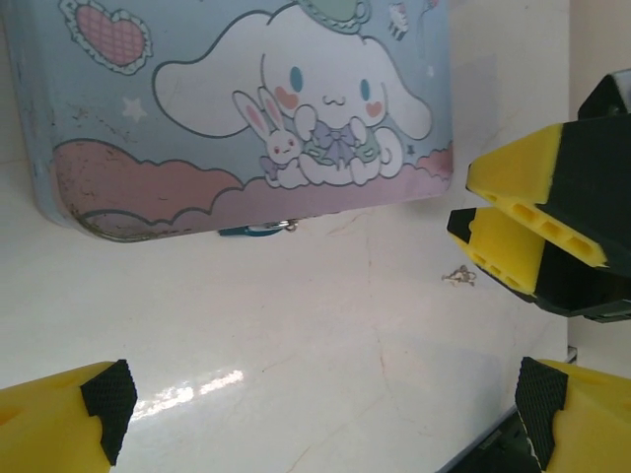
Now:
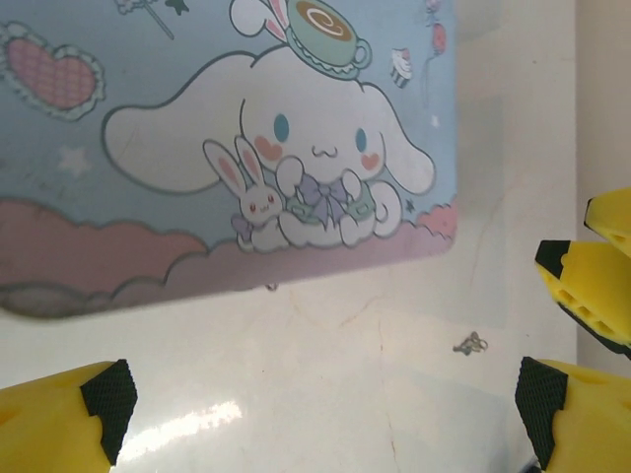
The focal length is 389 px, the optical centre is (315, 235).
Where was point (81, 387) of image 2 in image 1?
on the gripper
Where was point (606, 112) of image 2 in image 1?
[600, 67]
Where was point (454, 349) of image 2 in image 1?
[442, 278]
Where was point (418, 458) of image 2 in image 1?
[407, 379]
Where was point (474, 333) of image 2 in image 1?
[464, 266]
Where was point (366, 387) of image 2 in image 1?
[355, 300]
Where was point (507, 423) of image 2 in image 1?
[496, 361]
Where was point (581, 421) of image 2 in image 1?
on the gripper
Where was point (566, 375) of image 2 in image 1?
on the gripper
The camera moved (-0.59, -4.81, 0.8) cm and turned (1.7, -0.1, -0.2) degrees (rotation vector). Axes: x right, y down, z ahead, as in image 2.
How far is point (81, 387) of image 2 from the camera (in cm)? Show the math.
Match in image 1: it moves with the camera, so can't triangulate
Depth by eye ≈ 7.7 cm
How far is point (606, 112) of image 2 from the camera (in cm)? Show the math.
Match in image 1: (600, 67)
Lens distortion: small
Without the rotation = (600, 67) rotated by (-1.7, 0.1, 0.2) degrees = (598, 81)
Disparity in y = 81 - 112 = -31 px
Pixels from centre = 81 - 235 = -154 px
Depth = (focal length · move down - pixels from centre · move ahead) / disparity = (389 · (-4.81) - (-154) · 0.8) / (-31) = (-1871.09 - (-123.2)) / (-31) = -1747.89 / (-31) = 56.4 cm
